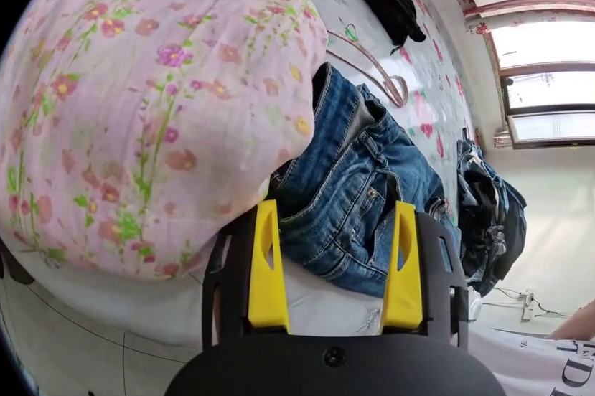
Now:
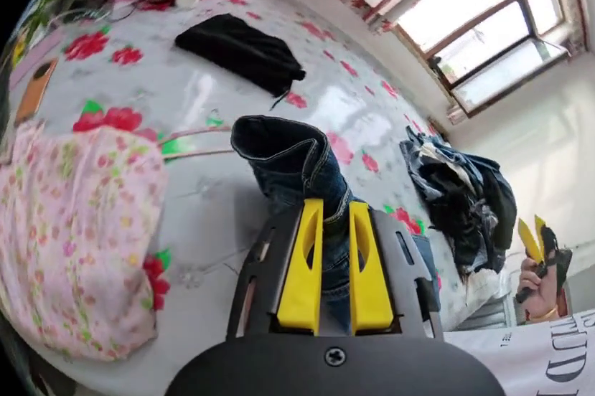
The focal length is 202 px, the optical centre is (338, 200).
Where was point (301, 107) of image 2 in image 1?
[408, 66]
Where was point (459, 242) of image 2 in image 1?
[469, 252]
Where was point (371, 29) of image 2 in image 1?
[466, 24]
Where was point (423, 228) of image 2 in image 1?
[453, 225]
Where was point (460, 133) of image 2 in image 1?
[497, 157]
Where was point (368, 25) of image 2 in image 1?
[465, 20]
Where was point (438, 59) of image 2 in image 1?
[510, 81]
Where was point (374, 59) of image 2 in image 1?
[455, 53]
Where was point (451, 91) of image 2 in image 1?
[508, 116]
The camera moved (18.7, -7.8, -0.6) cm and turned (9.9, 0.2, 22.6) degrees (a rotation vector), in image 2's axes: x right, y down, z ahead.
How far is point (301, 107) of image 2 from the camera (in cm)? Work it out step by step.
In image 1: (408, 66)
Lens distortion: too large to triangulate
Depth by eye ≈ 63.3 cm
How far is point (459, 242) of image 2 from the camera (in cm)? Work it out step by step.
In image 1: (469, 252)
Lens distortion: too large to triangulate
Depth by eye ≈ 97.2 cm
